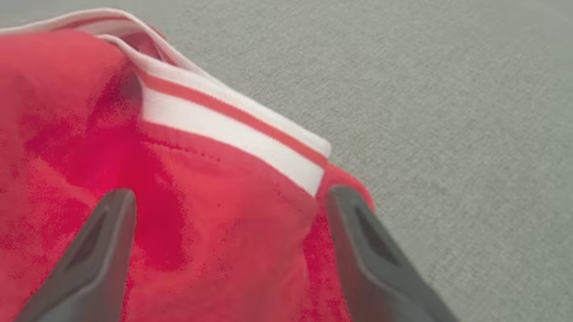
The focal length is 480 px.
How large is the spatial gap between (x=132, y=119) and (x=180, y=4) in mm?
238

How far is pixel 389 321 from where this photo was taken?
76 millimetres

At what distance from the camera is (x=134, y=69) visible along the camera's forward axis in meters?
0.126

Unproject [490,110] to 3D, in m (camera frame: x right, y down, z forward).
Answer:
(0.130, -0.032, 0.320)

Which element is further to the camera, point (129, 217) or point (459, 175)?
point (459, 175)

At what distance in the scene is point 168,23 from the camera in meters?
0.314

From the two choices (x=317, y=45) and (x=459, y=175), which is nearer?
(x=459, y=175)

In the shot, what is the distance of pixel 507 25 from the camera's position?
416 millimetres

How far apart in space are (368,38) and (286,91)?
98 millimetres

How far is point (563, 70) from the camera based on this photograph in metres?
0.383

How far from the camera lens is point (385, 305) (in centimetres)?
7.7

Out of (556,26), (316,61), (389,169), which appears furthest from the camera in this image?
(556,26)

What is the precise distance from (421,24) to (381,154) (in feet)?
0.533

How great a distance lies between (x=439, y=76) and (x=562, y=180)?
0.319 feet

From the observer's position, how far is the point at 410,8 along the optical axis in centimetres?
39.8

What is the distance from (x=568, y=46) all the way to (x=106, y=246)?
0.444 m

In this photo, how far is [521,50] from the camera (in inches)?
15.37

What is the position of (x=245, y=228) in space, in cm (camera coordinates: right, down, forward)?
(-0.9, 1.5, 10.7)

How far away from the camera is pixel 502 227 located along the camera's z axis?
252mm

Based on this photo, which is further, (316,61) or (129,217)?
(316,61)

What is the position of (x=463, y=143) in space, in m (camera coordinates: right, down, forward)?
(0.102, -0.010, 0.290)

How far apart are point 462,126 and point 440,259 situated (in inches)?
4.06

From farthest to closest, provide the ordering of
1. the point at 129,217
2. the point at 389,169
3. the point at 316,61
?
the point at 316,61
the point at 389,169
the point at 129,217
